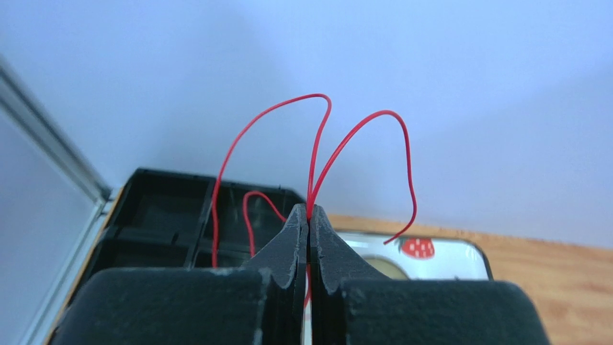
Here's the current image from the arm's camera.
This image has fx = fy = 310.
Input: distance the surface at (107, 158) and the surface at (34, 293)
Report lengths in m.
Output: My estimate is 0.248 metres.
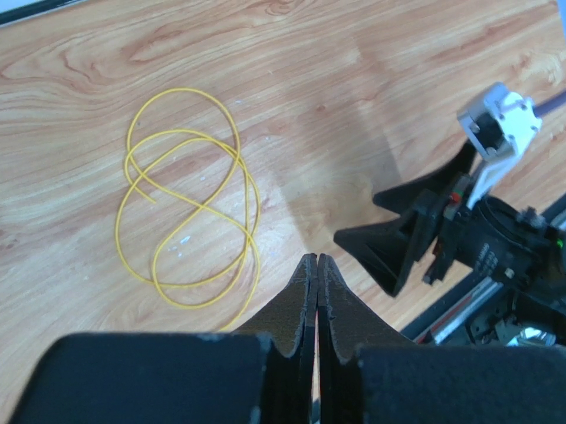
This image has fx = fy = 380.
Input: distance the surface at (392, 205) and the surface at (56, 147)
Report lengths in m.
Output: My estimate is 0.295 metres.
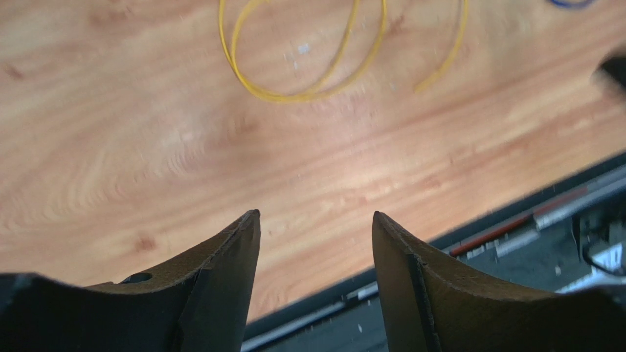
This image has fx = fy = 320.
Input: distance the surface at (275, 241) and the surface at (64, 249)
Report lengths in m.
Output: My estimate is 0.161 metres.
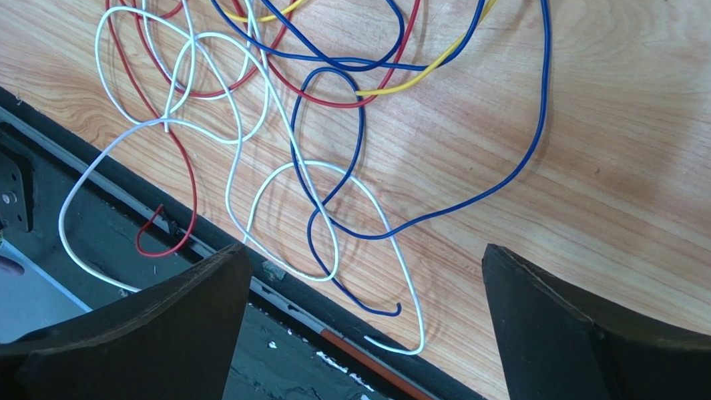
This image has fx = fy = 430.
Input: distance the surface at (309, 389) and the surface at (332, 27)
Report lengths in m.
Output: My estimate is 0.213 metres.
